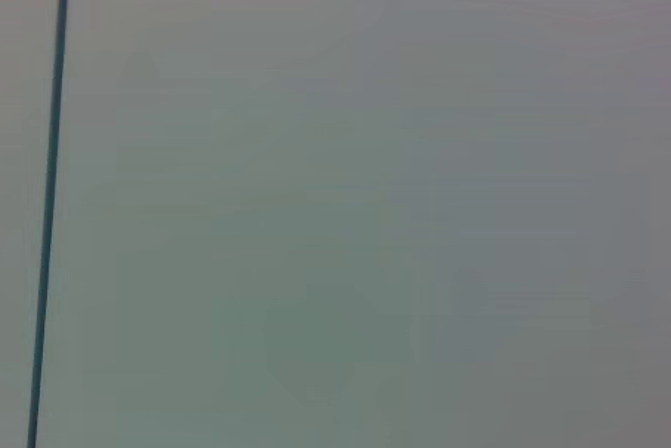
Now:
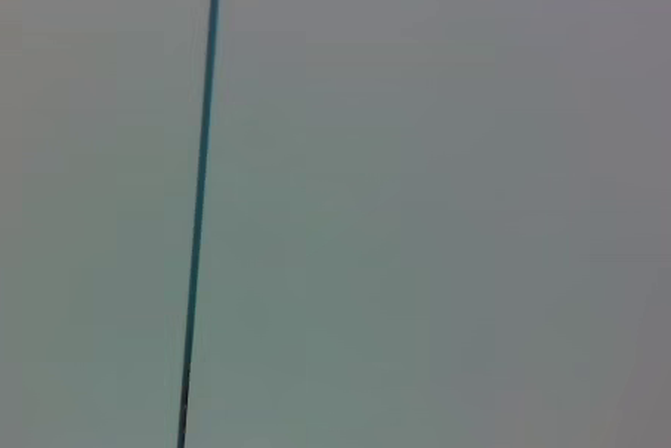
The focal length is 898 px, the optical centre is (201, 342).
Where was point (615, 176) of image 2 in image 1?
[451, 343]
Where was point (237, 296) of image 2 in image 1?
out of view
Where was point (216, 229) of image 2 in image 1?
[53, 391]
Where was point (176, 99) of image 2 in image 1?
[10, 258]
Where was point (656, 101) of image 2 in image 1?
[489, 271]
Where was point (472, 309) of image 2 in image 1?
out of view
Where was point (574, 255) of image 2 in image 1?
[414, 419]
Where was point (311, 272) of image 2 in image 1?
[153, 435]
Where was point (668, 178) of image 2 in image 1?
[502, 345]
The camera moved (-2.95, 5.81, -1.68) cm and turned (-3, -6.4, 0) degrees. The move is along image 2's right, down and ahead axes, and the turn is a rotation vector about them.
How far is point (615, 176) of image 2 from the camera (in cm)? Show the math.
Match in image 1: (451, 343)
Lens distortion: small
Corrected for the turn = (451, 343) rotated by (3, 6.4, 0) degrees = (563, 295)
Shift in y = 295 − 176 = 119 px
Pixels from centre = 295 − 342 = -47 px
Depth = (focal length × move down − pixels from centre × move ahead) / shift = (898 × 5.81 − (-47) × (-1.68)) / 119 = (5217.38 − 78.96) / 119 = 5138.42 / 119 = 43.2 cm
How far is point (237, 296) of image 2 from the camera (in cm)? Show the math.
Match in image 1: out of view, so can't triangulate
Depth by eye ≈ 46.1 cm
